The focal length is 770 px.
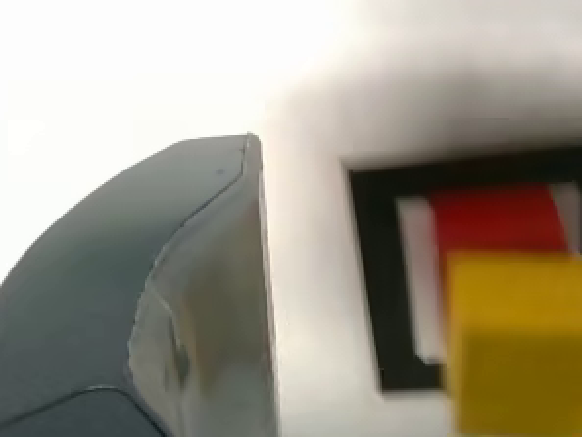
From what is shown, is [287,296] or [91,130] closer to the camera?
[91,130]

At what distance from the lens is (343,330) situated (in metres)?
0.306

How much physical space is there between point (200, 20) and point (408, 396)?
0.172m

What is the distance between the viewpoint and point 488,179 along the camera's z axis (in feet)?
0.882

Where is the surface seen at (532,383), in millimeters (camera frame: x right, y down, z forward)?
(67, 46, 218)

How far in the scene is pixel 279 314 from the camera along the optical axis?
1.006 feet

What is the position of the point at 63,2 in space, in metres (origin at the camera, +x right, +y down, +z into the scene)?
(-0.077, -0.073, 0.254)

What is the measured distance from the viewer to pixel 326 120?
265 mm

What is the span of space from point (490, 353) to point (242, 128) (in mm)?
114

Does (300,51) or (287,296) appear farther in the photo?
(287,296)

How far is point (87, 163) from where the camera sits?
28.3 cm

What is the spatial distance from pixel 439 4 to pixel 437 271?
0.090 m

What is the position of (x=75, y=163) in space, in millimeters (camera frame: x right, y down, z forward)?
(-81, -21, 283)

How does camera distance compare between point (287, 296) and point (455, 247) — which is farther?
point (287, 296)

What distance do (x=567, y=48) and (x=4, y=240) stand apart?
220 millimetres

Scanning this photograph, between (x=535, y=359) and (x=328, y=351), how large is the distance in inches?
4.42

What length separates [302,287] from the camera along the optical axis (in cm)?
29.8

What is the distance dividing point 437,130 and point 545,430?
10.2cm

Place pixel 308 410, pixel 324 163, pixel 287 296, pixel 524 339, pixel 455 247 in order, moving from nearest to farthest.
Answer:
1. pixel 524 339
2. pixel 455 247
3. pixel 324 163
4. pixel 287 296
5. pixel 308 410

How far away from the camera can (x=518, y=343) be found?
0.212 meters

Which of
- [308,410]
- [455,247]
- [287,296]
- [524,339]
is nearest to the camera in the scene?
[524,339]

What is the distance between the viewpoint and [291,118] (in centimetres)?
26.6

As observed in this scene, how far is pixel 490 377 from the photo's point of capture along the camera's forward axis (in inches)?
8.60
